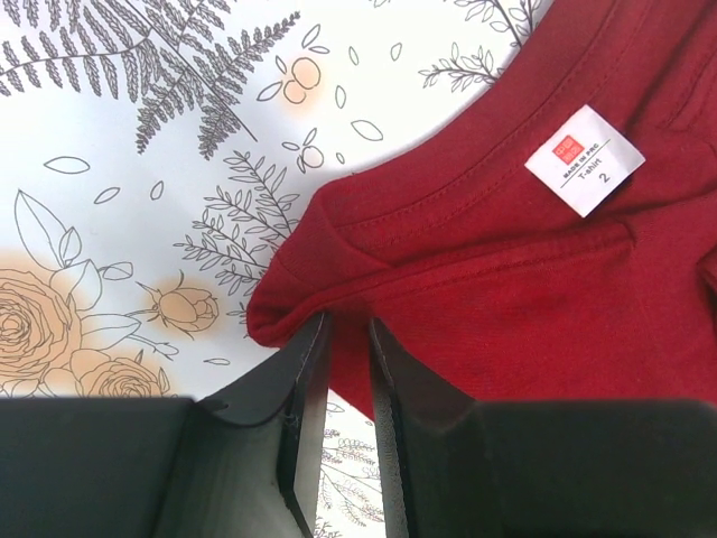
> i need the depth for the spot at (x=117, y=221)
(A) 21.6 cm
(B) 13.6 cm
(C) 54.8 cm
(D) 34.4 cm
B
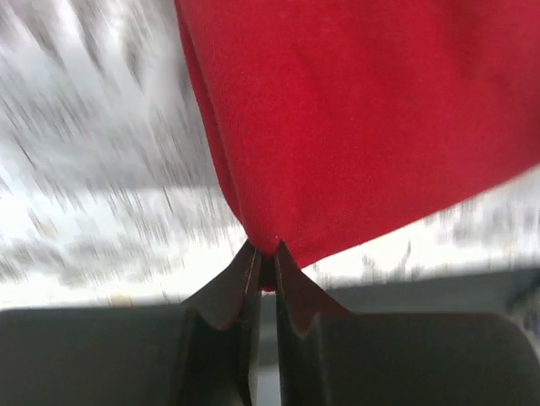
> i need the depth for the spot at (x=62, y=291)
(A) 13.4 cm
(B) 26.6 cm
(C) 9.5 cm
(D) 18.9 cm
D
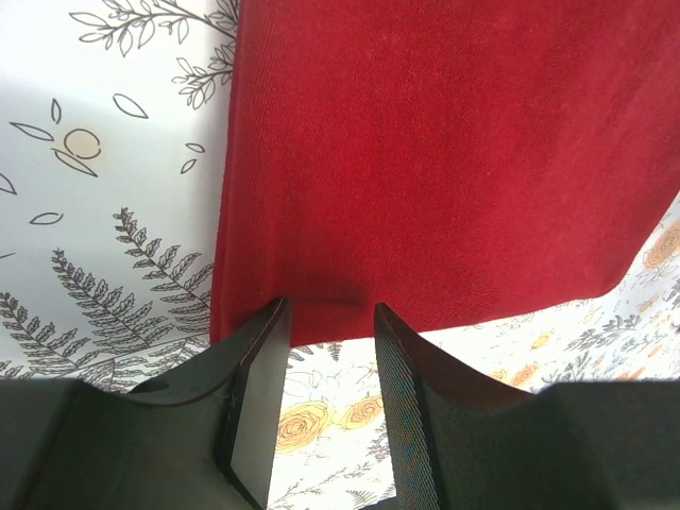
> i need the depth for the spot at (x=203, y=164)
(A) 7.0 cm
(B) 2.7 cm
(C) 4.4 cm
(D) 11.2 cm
D
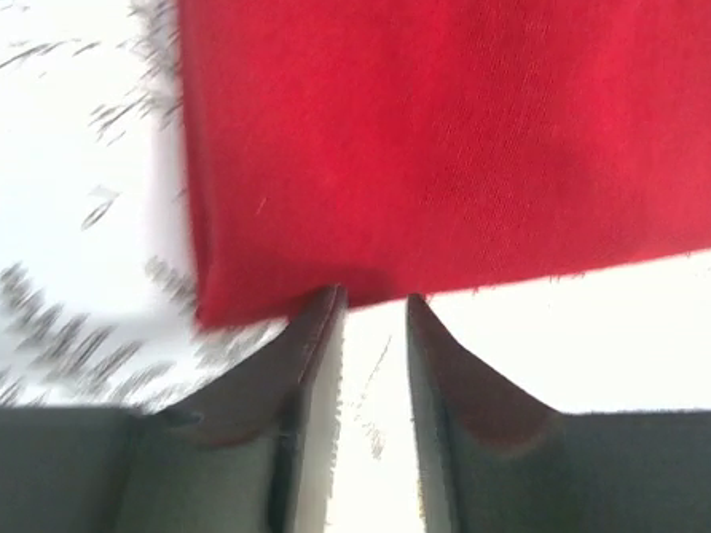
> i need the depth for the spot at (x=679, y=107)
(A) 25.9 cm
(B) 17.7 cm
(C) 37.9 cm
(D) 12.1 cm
B
